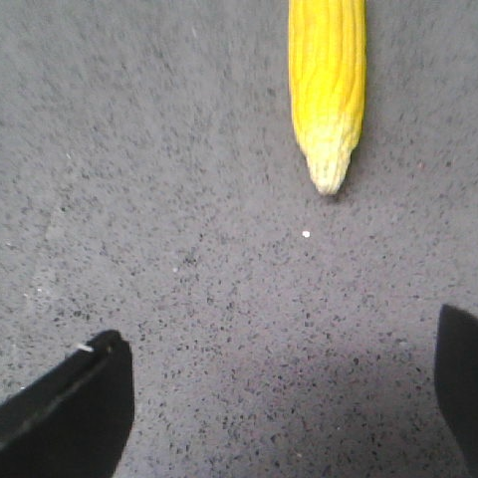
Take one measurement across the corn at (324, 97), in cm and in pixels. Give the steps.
Actual size: about 4.2 cm
Endpoints: (291, 97), (363, 97)
Size in the image = 363 - 291 = 72 px
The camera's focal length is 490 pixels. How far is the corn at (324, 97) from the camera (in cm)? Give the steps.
Distance = focal length * actual size / size in the image = 490 * 4.2 / 72 = 28.6 cm
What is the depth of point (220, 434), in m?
0.232
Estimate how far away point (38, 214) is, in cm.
28.6
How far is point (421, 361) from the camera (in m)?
0.248
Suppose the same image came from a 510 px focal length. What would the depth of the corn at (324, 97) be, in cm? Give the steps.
Distance = focal length * actual size / size in the image = 510 * 4.2 / 72 = 29.8 cm
